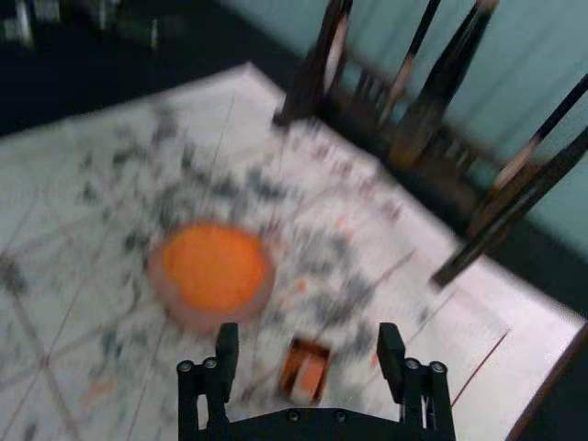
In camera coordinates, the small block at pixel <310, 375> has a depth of eighteen centimetres.
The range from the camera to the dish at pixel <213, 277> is twenty-eight centimetres.
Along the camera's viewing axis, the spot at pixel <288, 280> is thirty-one centimetres out.
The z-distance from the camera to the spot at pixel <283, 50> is fifty-five centimetres.
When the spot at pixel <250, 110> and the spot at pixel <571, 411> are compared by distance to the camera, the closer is the spot at pixel <571, 411>.
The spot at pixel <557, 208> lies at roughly thirty-eight centimetres from the camera.
